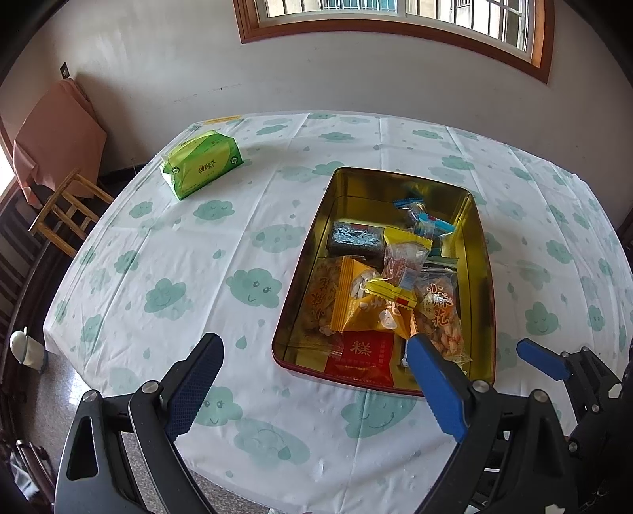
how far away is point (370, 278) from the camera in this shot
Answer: 0.199 m
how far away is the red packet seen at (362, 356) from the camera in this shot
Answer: 0.188 m
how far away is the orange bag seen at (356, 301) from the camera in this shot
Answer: 0.192 m
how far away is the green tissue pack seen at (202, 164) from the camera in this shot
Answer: 0.344 m
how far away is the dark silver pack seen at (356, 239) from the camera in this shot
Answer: 0.241 m
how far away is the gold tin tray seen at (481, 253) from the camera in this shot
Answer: 0.206 m
